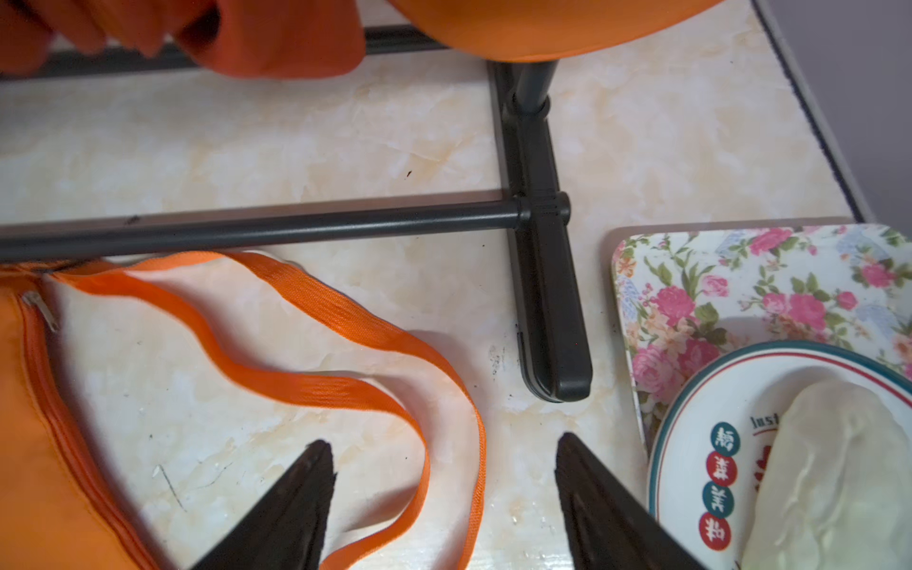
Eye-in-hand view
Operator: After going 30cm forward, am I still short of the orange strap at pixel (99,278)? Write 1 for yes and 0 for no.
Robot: 0
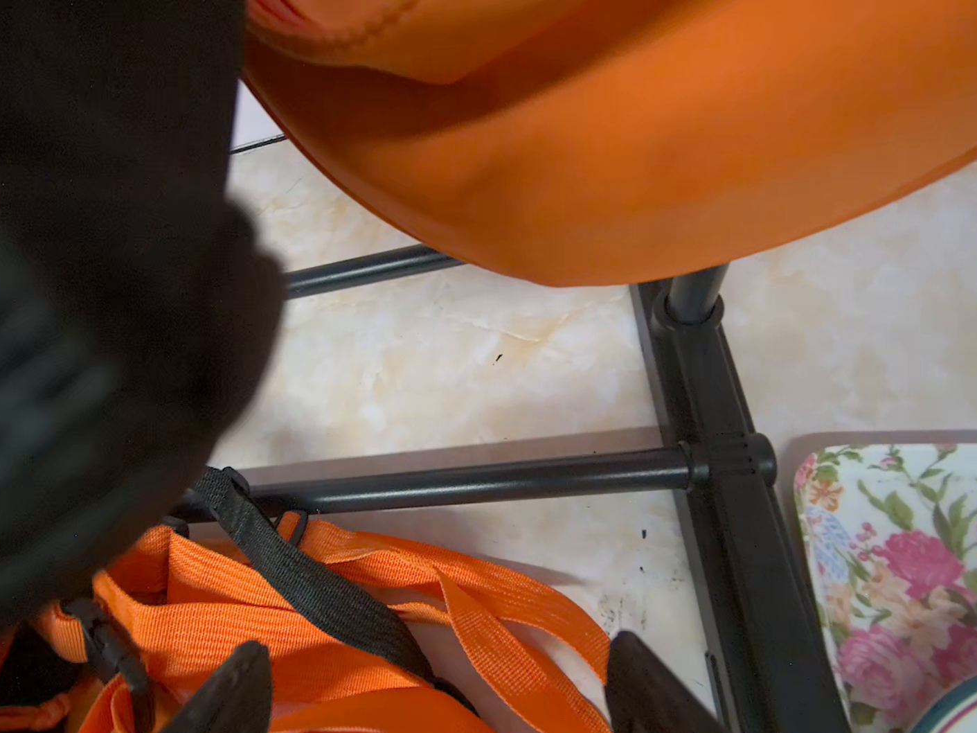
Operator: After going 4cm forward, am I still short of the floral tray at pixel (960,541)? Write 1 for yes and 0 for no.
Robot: 1
